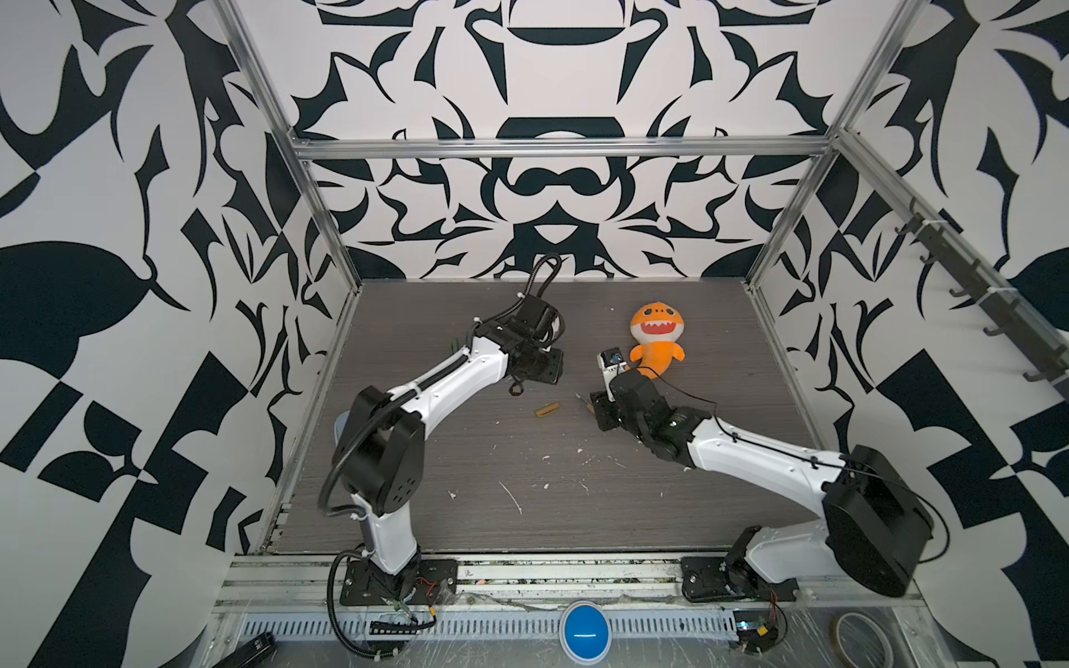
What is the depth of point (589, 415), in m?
0.967
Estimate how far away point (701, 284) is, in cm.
130.1
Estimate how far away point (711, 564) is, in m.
0.764
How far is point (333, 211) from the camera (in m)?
1.120
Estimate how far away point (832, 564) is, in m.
0.495
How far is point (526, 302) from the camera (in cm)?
70.7
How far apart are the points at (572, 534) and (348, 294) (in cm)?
94.0
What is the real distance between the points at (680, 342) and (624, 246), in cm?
33.6
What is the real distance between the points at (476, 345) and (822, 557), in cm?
51.1
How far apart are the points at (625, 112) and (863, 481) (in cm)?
79.9
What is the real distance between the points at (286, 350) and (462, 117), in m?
0.660
